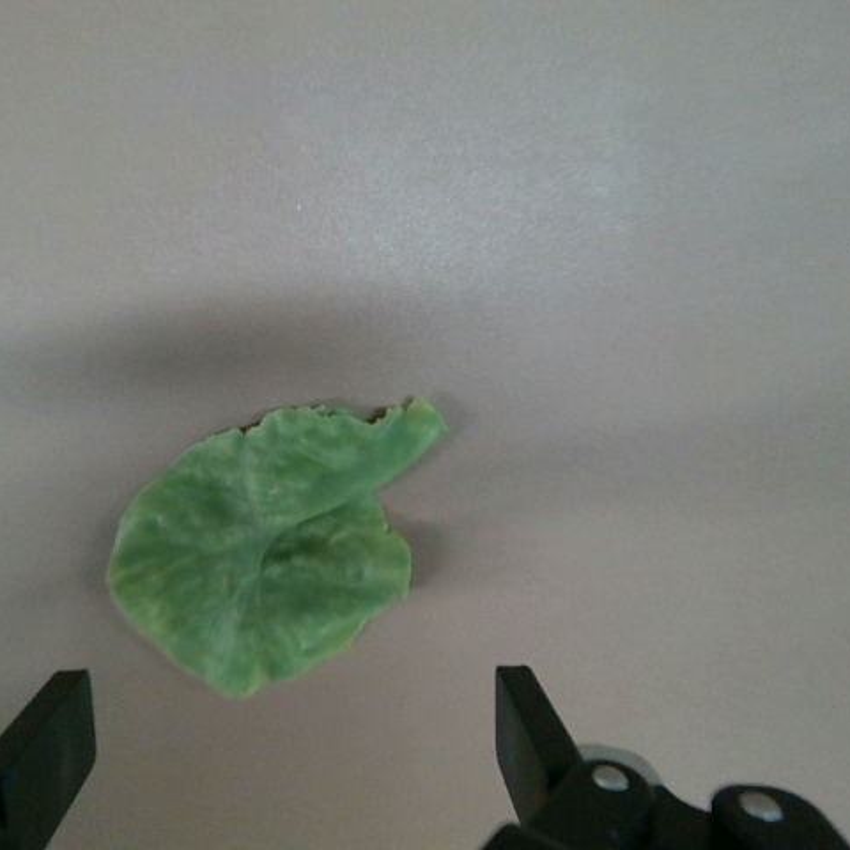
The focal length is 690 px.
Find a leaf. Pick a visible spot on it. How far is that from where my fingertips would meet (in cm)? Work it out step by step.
Where the fingertips would meet: pixel (295, 677), depth: about 16.4 cm
Leaf: pixel (255, 556), depth: about 27.4 cm
Forward = object depth - fingertip depth = 27.4 - 16.4 = 11.0 cm
Right of the fingertips: about -2.3 cm
Down from the fingertips: about -0.8 cm
Total distance = sqrt(forward^2 + right^2 + down^2) = sqrt(11.0^2 + (-2.3)^2 + (-0.8)^2) = 11.3 cm
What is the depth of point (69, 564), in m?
0.28
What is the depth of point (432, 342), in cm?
25.9
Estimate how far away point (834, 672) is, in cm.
28.7
